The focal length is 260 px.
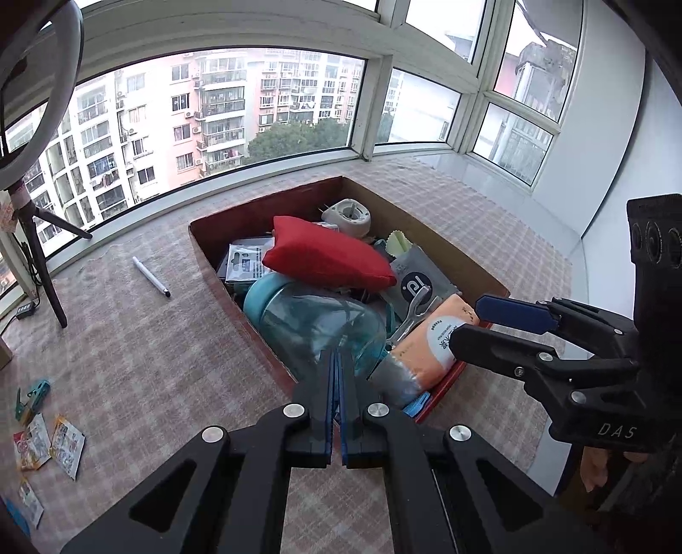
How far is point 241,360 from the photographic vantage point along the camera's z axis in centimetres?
25.9

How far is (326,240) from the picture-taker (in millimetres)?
233

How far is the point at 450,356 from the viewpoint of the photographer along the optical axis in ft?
0.66

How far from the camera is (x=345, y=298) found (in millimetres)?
195

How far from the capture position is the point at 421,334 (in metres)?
0.21

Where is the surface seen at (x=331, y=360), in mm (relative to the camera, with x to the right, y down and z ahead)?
(-2, 31, 110)

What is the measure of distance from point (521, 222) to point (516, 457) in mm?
699

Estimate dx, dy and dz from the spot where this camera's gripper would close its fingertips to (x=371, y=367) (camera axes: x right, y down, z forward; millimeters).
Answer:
(28, 27, 72)

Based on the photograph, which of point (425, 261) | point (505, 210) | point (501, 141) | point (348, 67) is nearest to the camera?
point (425, 261)

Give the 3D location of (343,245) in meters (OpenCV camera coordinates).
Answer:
(0.006, -0.040, 0.239)

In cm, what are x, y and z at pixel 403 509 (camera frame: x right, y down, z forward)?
(1.5, 4.9, 4.1)

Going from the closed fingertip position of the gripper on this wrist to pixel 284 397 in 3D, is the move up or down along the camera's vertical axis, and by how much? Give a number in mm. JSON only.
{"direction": "down", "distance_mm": 72}

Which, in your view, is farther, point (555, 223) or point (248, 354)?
point (555, 223)

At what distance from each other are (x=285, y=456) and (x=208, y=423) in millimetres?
200

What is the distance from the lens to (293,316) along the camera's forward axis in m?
0.19

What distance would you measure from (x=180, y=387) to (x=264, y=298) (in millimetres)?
144

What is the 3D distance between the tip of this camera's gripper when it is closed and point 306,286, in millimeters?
90

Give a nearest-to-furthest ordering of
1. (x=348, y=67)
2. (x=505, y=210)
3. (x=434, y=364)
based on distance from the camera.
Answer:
(x=434, y=364)
(x=348, y=67)
(x=505, y=210)

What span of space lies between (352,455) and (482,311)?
0.14 meters

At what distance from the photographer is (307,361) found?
0.559 ft

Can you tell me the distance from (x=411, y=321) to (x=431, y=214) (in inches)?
14.77

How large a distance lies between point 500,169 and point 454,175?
47.9 centimetres

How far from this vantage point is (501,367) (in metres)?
0.09

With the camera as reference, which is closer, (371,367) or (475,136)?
(371,367)

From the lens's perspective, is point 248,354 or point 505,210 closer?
point 248,354

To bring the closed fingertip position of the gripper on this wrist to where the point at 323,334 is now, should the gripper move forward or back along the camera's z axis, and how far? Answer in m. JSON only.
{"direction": "forward", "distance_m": 0.047}

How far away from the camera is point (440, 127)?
0.96 meters
